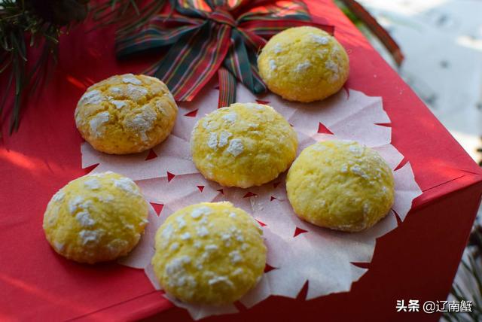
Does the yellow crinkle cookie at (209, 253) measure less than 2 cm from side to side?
no
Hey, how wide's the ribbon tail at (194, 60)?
2.6 cm
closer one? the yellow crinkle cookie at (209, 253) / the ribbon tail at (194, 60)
the yellow crinkle cookie
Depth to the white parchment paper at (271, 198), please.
33.6 cm
